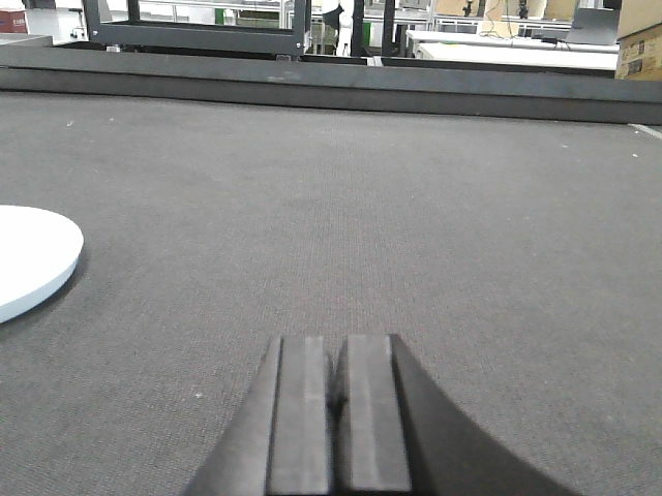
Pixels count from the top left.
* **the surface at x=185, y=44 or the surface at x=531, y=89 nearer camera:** the surface at x=531, y=89
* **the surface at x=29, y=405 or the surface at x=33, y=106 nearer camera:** the surface at x=29, y=405
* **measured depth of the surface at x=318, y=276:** 42 centimetres
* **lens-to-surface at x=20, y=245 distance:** 40 centimetres
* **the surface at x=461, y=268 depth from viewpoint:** 45 centimetres
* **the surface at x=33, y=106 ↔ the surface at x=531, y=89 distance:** 92 centimetres
